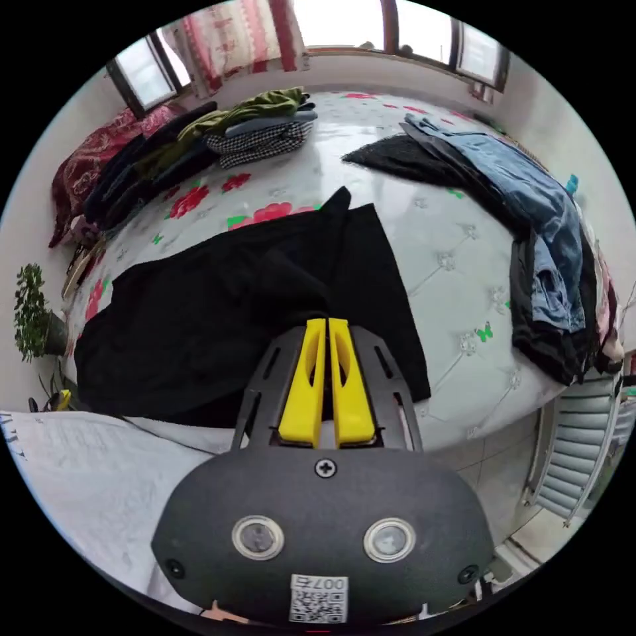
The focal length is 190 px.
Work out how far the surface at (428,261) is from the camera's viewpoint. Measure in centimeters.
Roughly 25.0 centimeters.
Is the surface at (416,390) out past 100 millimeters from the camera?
Yes.
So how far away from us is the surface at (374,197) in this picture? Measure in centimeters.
Roughly 29.5 centimeters.
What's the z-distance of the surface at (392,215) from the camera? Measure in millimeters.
Roughly 279 millimeters.
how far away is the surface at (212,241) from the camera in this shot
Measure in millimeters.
Roughly 299 millimeters.
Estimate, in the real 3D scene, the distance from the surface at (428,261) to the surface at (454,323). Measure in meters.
Roughly 0.103 meters.
